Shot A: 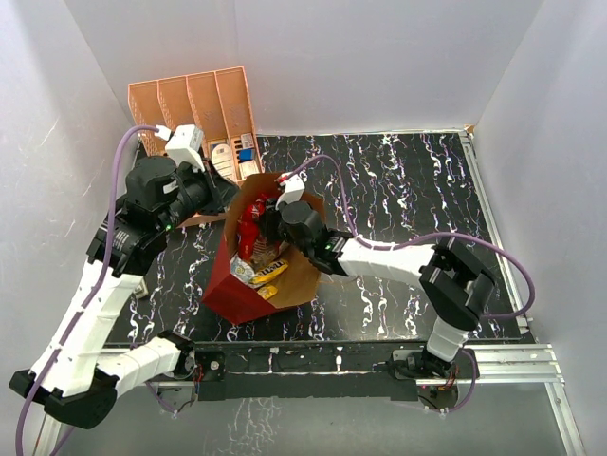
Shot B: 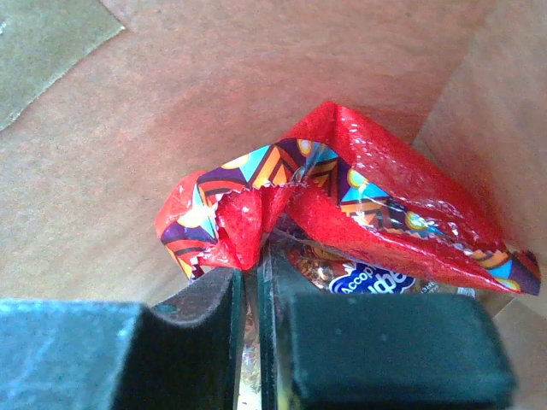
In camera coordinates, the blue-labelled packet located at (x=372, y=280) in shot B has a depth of 14.1 cm.
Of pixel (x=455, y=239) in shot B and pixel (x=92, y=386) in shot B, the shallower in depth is pixel (x=92, y=386) in shot B.
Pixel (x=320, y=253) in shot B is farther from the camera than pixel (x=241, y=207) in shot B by 3.1 cm.
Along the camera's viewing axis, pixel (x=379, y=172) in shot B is 12.5 cm out.
